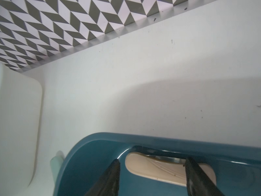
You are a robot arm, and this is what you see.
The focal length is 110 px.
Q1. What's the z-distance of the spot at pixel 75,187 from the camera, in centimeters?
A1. Estimated at 10.9 cm.

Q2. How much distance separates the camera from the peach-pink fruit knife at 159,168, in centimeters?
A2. Roughly 10.2 cm from the viewpoint.

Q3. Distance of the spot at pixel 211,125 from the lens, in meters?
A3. The spot at pixel 211,125 sits about 0.109 m away.

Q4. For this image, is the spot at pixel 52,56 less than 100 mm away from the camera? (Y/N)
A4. N

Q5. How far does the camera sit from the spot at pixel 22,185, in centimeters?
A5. Looks like 20.4 cm.

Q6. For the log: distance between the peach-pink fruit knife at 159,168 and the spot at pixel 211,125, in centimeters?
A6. My estimate is 6.9 cm.

